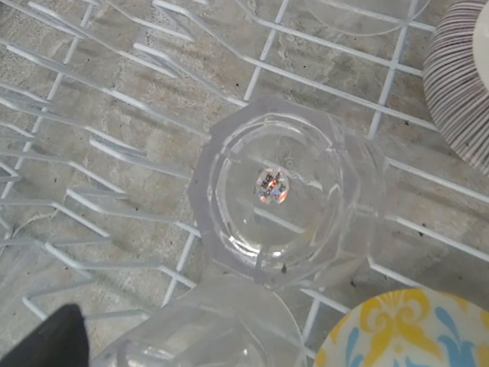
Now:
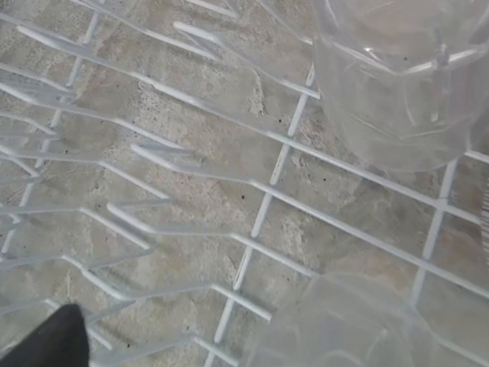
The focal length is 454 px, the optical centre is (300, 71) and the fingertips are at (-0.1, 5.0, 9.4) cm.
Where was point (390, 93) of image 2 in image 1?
out of view
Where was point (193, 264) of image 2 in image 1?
[193, 140]
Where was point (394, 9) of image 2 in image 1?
out of view
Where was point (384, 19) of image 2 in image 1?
out of view
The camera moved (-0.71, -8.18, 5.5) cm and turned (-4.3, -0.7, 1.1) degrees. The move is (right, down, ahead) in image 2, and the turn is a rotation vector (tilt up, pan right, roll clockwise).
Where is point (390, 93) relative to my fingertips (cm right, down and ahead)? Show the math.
Match in image 1: out of view, so can't triangulate
Estimated depth ≈ 14.5 cm
Right of the camera = (x − centre x) × depth ÷ focal length = (390 − 300) × 14.5 ÷ 454 = 2.9 cm
Down from the camera = (y − centre y) × depth ÷ focal length = (93 − 71) × 14.5 ÷ 454 = 0.7 cm
From the fingertips = (right, down, depth) − fingertips = (2.9, 0.7, 14.5) − (-0.1, 5.0, 9.4) = (3.0, -4.3, 5.1) cm
Between the fingers? no
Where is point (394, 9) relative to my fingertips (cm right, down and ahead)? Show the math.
Match in image 1: out of view, so can't triangulate
Estimated depth ≈ 13.9 cm
Right of the camera = (x − centre x) × depth ÷ focal length = (394 − 300) × 13.9 ÷ 454 = 2.9 cm
Down from the camera = (y − centre y) × depth ÷ focal length = (9 − 71) × 13.9 ÷ 454 = -1.9 cm
From the fingertips = (right, down, depth) − fingertips = (2.9, -1.9, 13.9) − (-0.1, 5.0, 9.4) = (3.0, -6.9, 4.5) cm
Between the fingers? no
